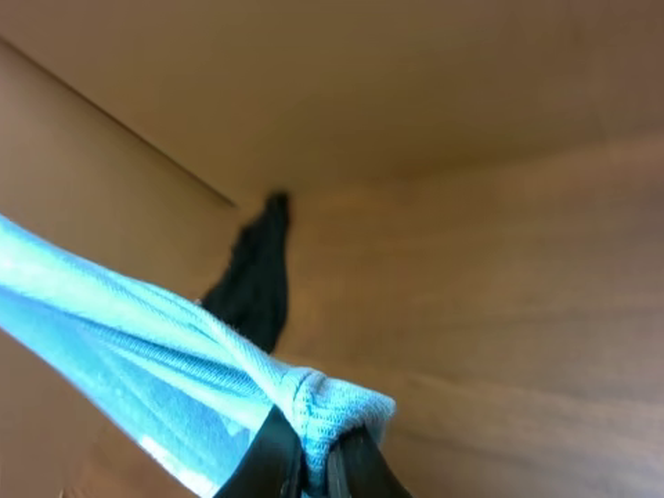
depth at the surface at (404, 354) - 24.9 inches
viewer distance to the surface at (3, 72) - 33.1 inches
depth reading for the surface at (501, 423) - 20.1 inches
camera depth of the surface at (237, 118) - 32.7 inches
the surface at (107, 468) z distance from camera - 34.0 inches
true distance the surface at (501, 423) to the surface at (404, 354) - 6.2 inches
